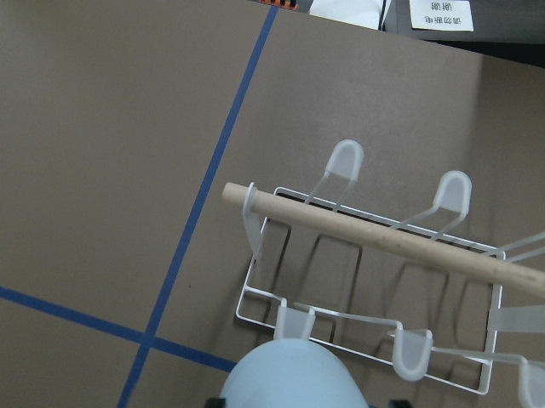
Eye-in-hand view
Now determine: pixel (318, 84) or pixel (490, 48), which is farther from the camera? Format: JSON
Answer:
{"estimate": "pixel (490, 48)"}
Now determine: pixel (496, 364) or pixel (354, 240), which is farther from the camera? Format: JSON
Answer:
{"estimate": "pixel (496, 364)"}
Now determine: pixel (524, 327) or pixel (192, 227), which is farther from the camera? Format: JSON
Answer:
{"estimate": "pixel (192, 227)"}
